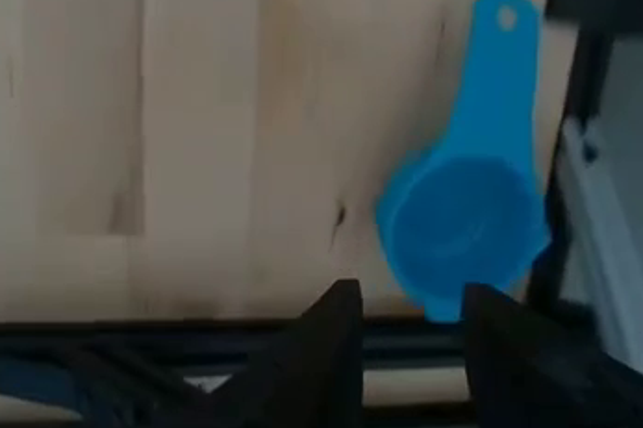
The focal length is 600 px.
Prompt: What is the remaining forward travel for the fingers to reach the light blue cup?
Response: 6.2 in

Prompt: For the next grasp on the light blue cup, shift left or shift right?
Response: Right

